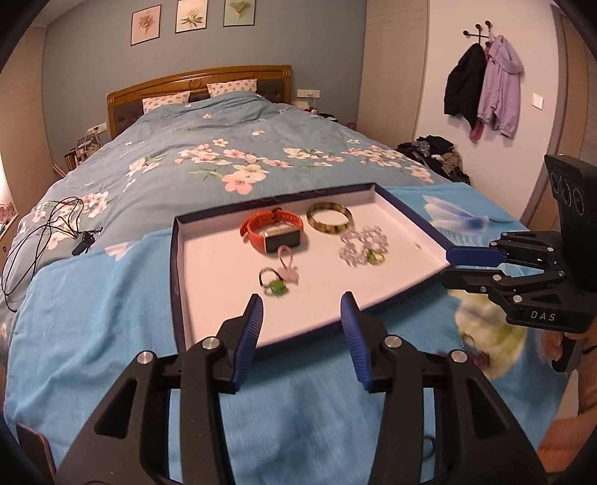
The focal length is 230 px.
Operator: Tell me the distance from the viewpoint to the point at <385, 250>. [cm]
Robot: Roughly 26.8 cm.
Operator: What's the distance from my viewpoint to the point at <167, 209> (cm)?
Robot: The point at <167, 209> sits about 41.1 cm away.
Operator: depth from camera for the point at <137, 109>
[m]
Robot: Somewhere near 1.401 m.
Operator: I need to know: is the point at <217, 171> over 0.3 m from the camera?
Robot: Yes.
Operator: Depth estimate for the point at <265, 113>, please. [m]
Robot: Roughly 1.500 m from the viewpoint.
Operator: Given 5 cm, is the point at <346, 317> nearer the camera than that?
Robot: No.
